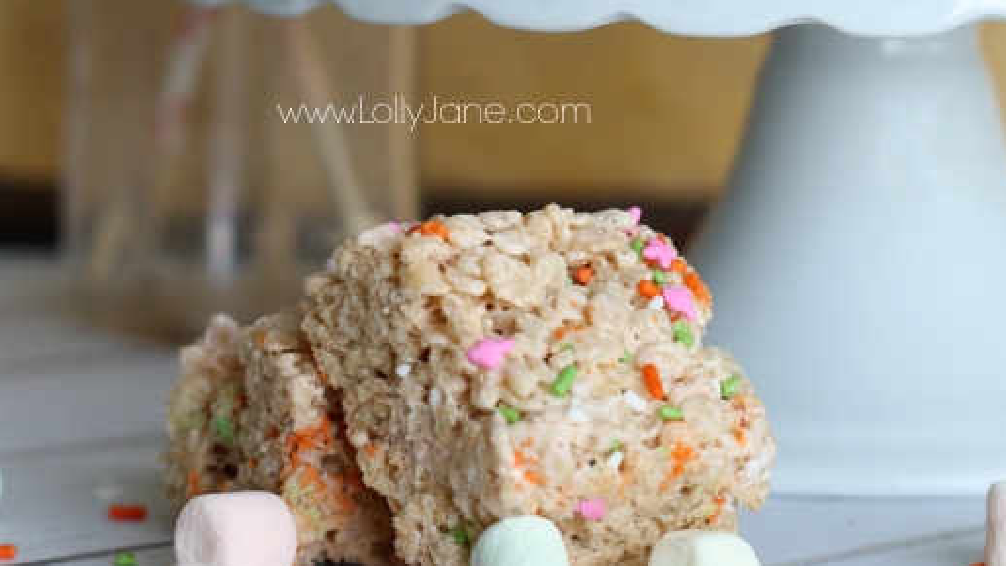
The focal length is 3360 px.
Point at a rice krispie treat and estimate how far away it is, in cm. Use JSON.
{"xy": [537, 386], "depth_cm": 37.1}
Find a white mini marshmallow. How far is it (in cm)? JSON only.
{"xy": [239, 533], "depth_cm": 38.0}
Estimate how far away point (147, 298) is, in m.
0.550
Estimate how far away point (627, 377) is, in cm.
37.8
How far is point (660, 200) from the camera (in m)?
0.609
